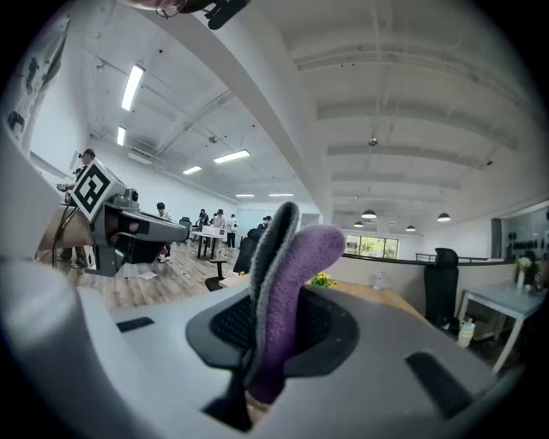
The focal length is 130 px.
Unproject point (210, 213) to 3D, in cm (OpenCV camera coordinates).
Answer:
(-310.6, -14.0, 592.5)

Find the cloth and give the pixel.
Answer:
(285, 291)

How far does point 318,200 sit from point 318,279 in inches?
122.20

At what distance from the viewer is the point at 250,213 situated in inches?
249.90

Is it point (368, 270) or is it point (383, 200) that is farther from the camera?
point (383, 200)

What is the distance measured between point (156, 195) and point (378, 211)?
989.9 cm

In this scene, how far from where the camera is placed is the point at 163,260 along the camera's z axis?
2.411m

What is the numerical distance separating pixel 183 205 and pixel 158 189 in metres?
1.244

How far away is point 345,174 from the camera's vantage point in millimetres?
4129

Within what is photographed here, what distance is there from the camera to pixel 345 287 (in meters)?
0.914

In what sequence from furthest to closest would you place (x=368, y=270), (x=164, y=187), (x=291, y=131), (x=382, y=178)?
(x=164, y=187) > (x=382, y=178) > (x=291, y=131) > (x=368, y=270)

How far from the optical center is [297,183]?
18.009 feet

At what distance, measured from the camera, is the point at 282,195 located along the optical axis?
5.837 meters

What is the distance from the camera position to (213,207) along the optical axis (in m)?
6.058

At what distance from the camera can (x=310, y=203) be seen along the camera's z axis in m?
5.758

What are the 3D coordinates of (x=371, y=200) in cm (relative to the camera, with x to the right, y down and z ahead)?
(432.1, -73.6, 489.9)

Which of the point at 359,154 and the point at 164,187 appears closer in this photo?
the point at 359,154

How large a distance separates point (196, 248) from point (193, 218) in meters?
1.577

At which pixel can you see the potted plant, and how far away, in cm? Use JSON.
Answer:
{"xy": [323, 279], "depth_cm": 72.2}
